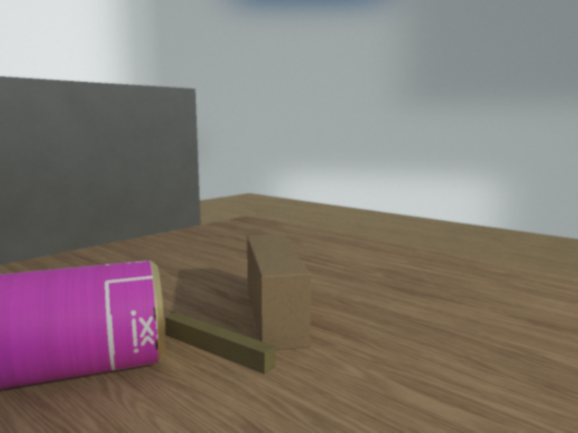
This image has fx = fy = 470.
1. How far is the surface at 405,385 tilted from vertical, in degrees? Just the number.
90
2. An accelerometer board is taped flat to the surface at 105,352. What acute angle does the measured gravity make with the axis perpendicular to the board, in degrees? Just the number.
75
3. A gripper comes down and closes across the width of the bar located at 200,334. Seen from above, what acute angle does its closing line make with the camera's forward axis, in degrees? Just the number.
36
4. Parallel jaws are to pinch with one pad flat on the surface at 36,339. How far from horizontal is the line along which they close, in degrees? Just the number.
10
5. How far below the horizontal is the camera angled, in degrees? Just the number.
11
